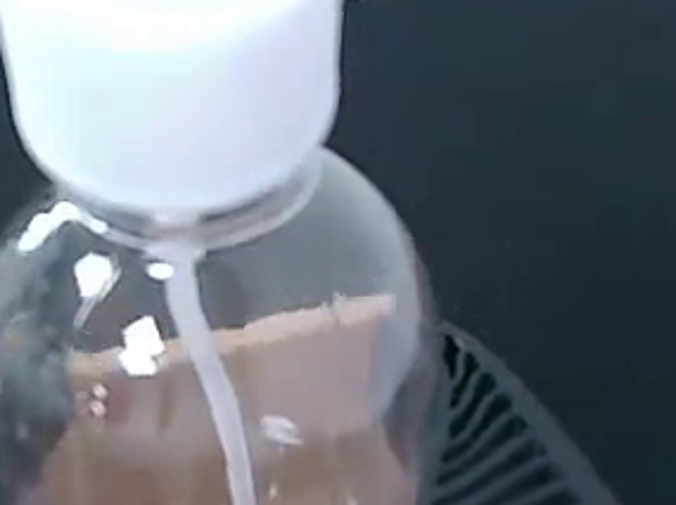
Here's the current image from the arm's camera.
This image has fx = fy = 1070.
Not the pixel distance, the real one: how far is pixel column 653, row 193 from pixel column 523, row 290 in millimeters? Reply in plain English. Roughly 52 millimeters.
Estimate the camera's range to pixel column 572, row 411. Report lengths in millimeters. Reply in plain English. About 238 millimeters.
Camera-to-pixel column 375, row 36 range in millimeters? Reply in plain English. 326 millimeters.
